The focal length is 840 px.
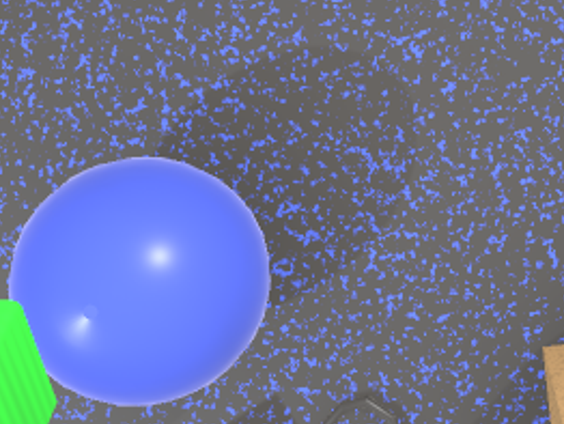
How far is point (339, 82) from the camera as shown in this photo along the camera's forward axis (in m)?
0.217

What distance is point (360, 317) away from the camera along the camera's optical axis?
225 mm

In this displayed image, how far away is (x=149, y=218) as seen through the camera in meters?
0.181

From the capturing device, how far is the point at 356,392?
8.98 inches

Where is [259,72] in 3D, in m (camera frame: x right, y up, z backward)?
(-0.006, 0.036, -0.221)

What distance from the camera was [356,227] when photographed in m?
0.221

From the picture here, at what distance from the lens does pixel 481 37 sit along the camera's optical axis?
0.207 meters

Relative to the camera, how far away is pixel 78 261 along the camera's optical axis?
179 mm

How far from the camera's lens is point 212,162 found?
0.746 feet

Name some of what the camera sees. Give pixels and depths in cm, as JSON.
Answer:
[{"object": "ball", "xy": [141, 280], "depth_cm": 17.7}]
